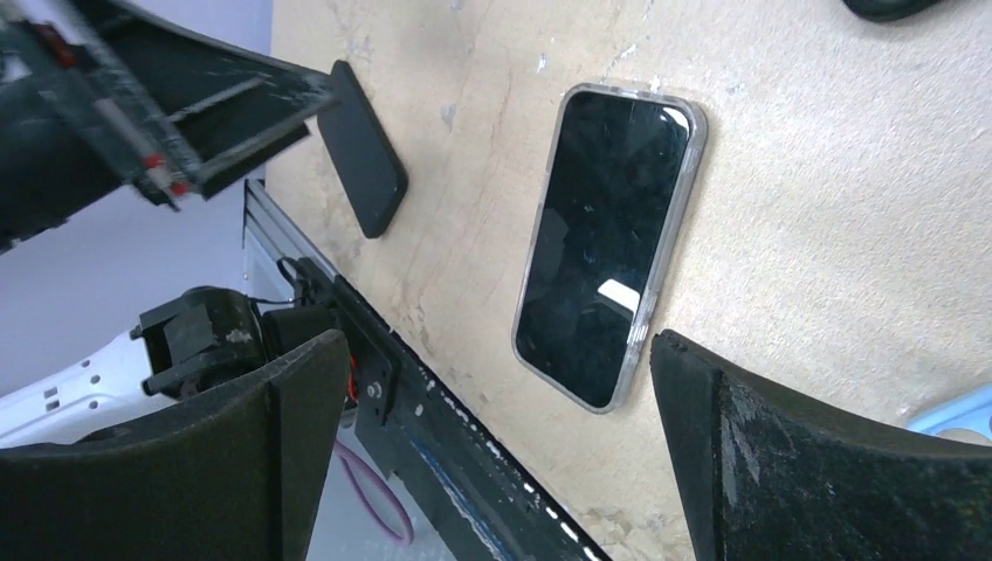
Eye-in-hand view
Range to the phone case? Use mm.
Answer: 200 millimeters.
